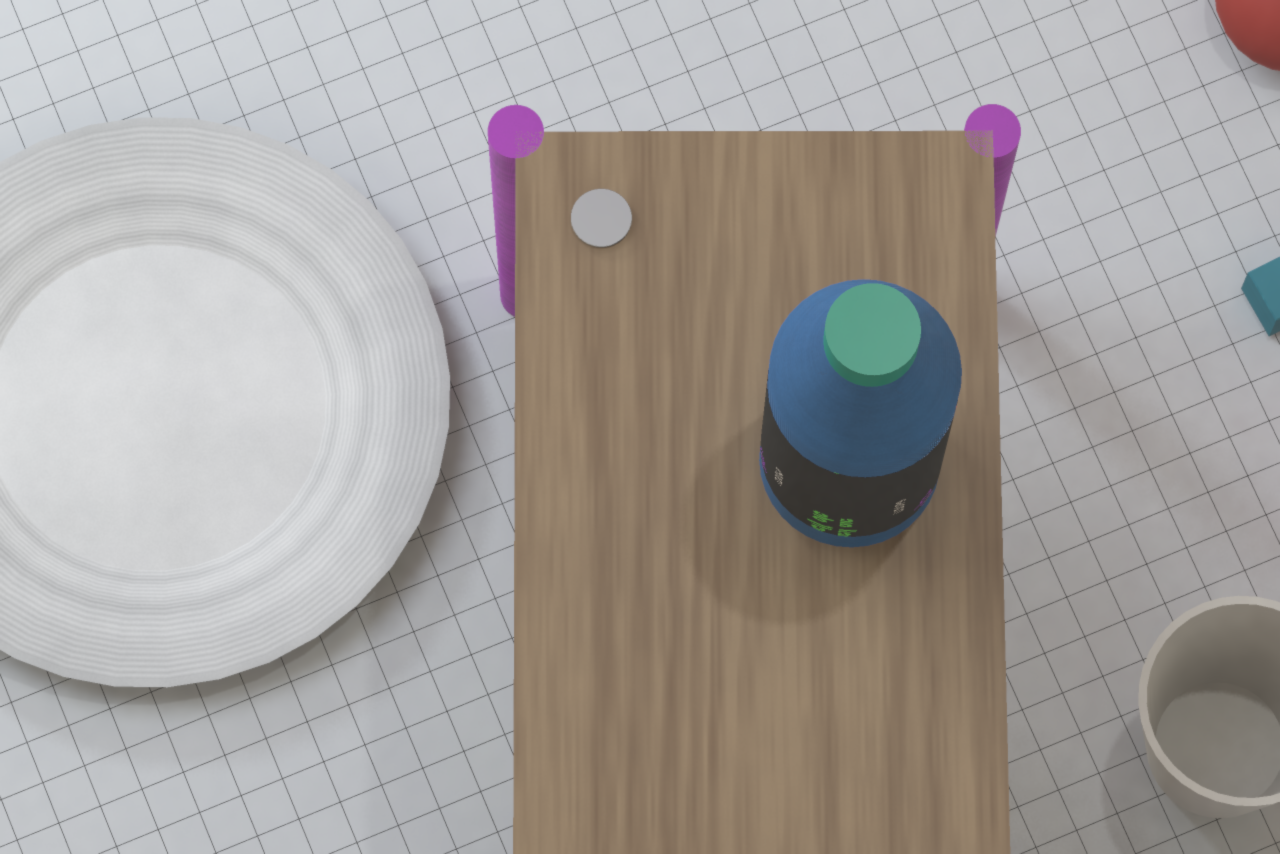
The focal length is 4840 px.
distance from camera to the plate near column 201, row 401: 186 cm.
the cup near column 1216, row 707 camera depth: 183 cm.
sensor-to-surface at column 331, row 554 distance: 184 cm.
